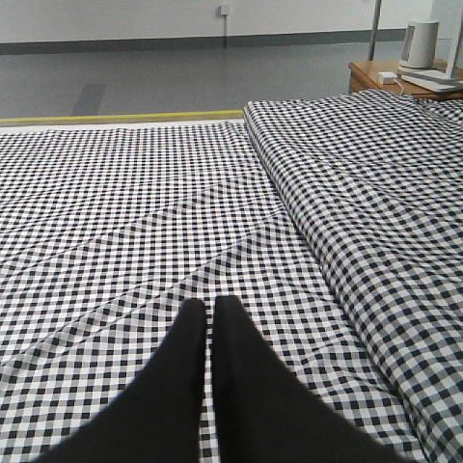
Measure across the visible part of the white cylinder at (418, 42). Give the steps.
Real size ≈ 11.7 cm
Edge pixels: (404, 40), (435, 45)
Apparent size = √((435 - 404)² + (45 - 40)²) = 31 px
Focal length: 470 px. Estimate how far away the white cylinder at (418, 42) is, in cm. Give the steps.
Distance from the camera = focal length · real size / apparent size = 470 · 11.7 / 31 = 177.4 cm
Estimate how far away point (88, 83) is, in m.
3.740
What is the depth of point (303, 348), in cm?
68.2
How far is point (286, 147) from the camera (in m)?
1.124
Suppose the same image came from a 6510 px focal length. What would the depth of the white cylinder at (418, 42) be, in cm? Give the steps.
Distance from the camera = focal length · real size / apparent size = 6510 · 11.7 / 31 = 2457.0 cm
